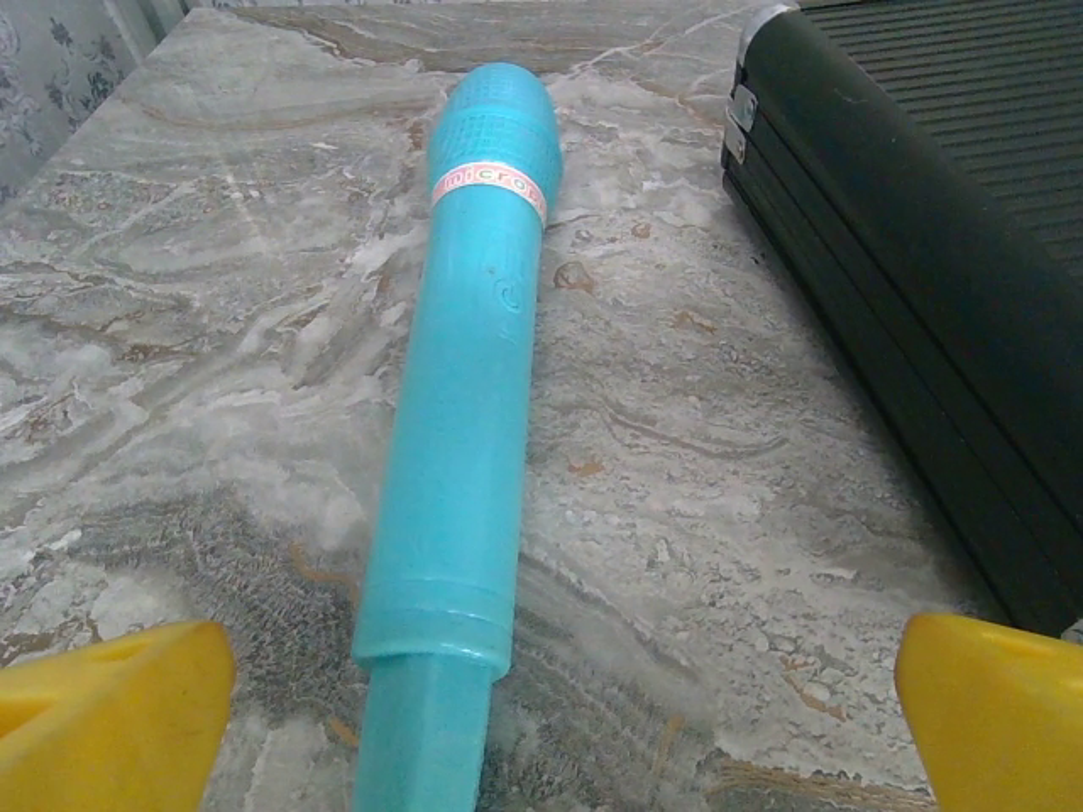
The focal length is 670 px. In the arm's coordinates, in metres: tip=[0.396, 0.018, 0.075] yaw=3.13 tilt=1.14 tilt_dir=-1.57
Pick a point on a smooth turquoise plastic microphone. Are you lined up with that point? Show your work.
Smooth turquoise plastic microphone: pixel (466, 389)
Going straight down, the gripper lands at: (568, 752)
Offset right in the image ≈ -0.022 m
Offset up in the image ≈ 0.072 m
Image right, in the arm's axes = (cos(yaw), sin(yaw)) = (cos(3.13), sin(3.13)) = (-1.000, 0.012)
Image up, in the arm's axes = (-sin(yaw), cos(yaw)) = (-0.012, -1.000)
Move = offset right · image right + offset up · image up = -0.022 · (-1.000, 0.012) + 0.072 · (-0.012, -1.000) = (0.021, -0.072) m
Target = tip + move = (0.396, 0.018) + (0.021, -0.072) = (0.417, -0.054) m
Length of the move = √(0.021² + (-0.072)²) = 0.075 m
Lined up (within 0.02 m)? 0.075 ≥ 0.02, so no
